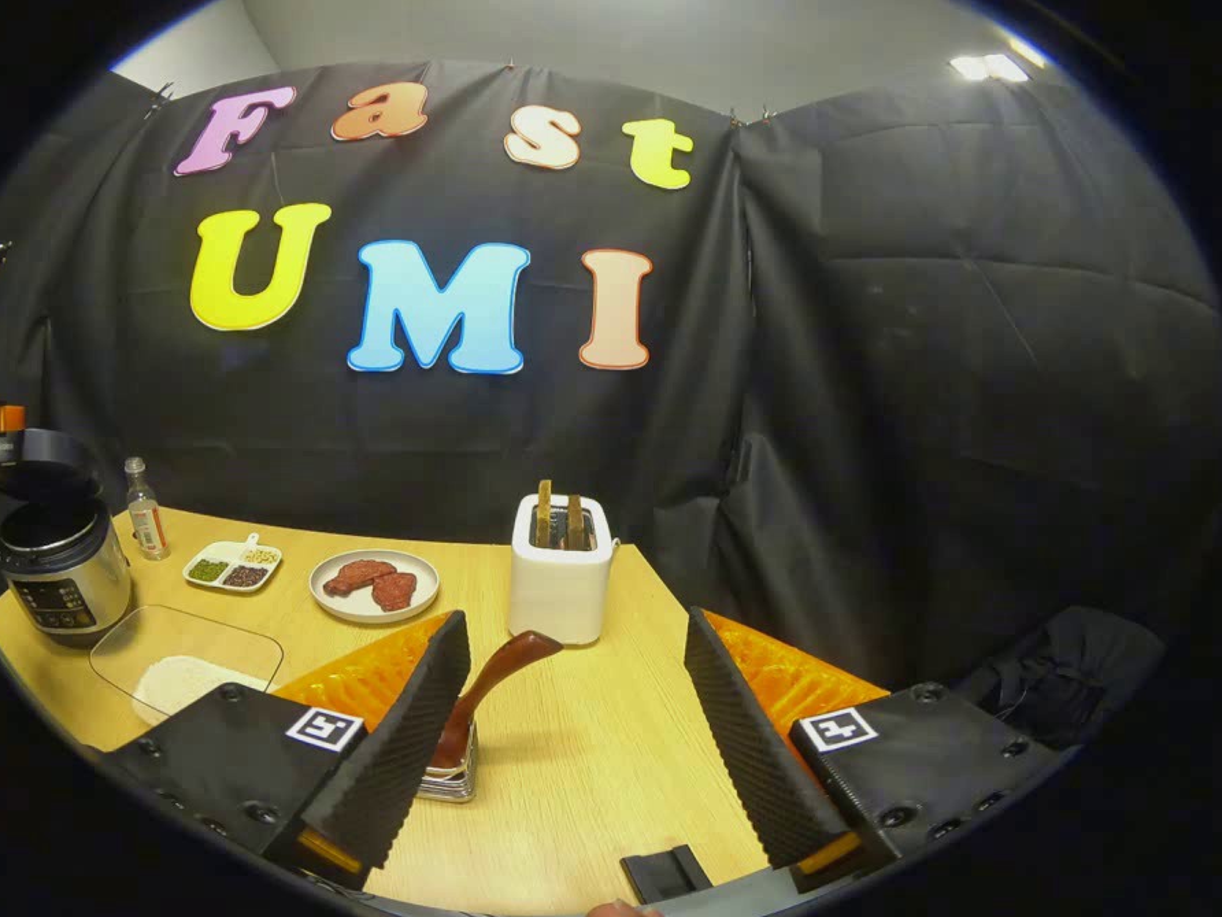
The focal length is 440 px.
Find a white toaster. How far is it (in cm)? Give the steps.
Location: (560, 584)
Edges: (513, 557), (609, 571)
Apparent span = sqrt((609 - 513)**2 + (571 - 557)**2) = 97 px
True span ~ 11.6 cm
Depth = focal length * true span / apparent span = 440 * 11.6 / 97 = 52.6 cm
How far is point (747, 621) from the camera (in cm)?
87.1
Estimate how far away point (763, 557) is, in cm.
86.8
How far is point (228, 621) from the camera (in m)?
0.413
